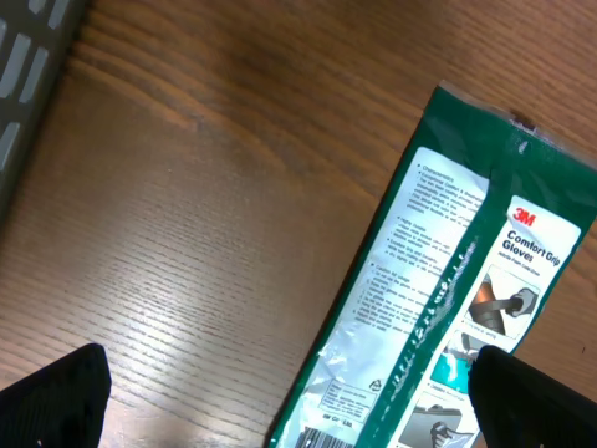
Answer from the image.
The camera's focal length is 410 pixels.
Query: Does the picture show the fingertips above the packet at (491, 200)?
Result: No.
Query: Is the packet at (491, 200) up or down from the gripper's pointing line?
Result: Down.
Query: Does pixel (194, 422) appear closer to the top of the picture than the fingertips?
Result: No.
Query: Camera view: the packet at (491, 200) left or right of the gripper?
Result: Right.
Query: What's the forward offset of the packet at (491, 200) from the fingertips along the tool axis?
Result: Approx. 6.7 in.
